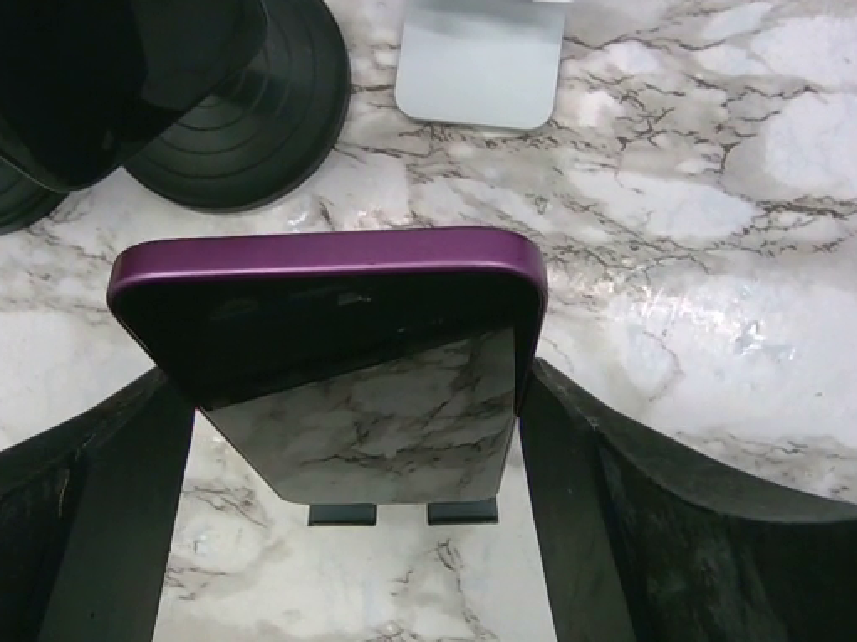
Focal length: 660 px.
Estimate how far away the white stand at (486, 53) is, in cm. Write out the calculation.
Actual span ~ 6.6 cm
Edge pixels: (402, 42), (560, 63)
Apparent span = sqrt((560 - 402)**2 + (63 - 42)**2) = 159 px
Distance from the camera = focal length * actual span / apparent span = 660 * 6.6 / 159 = 27.4 cm
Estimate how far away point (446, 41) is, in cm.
27.6
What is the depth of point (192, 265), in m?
0.102
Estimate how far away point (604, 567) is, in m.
0.089
